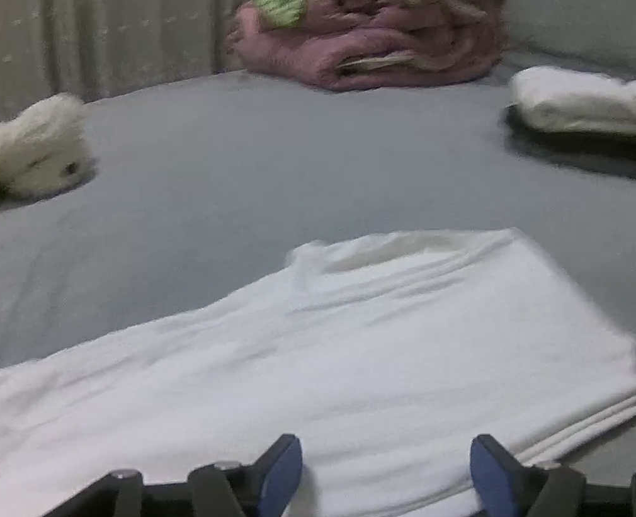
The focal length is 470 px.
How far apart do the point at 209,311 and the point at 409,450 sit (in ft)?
0.429

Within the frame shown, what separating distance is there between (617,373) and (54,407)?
0.261 meters

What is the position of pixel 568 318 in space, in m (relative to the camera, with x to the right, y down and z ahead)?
(0.131, 0.029, 0.220)

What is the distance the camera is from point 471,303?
23.7cm

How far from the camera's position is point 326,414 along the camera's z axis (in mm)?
176

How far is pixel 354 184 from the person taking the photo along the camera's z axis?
426 millimetres

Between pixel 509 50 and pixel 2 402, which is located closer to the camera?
pixel 2 402

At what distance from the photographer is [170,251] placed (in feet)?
1.079

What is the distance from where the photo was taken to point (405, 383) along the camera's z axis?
189mm

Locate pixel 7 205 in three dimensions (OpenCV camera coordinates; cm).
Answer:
(-37.7, -7.9, 47.8)

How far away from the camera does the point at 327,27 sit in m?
0.934

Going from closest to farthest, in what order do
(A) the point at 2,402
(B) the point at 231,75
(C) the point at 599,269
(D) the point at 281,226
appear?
1. (A) the point at 2,402
2. (C) the point at 599,269
3. (D) the point at 281,226
4. (B) the point at 231,75

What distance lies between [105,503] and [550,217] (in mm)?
372

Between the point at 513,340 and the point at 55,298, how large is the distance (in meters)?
0.282

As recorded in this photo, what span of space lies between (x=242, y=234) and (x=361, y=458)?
0.218m

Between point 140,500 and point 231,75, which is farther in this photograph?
point 231,75

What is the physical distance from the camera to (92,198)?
0.456m

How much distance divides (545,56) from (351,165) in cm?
76.2

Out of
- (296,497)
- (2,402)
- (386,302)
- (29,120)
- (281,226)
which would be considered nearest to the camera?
(296,497)

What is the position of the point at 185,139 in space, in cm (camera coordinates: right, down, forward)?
(-19.1, -17.2, 64.2)

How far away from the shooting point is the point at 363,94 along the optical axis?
0.888 m

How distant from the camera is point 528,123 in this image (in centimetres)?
49.5

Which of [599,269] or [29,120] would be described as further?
[29,120]
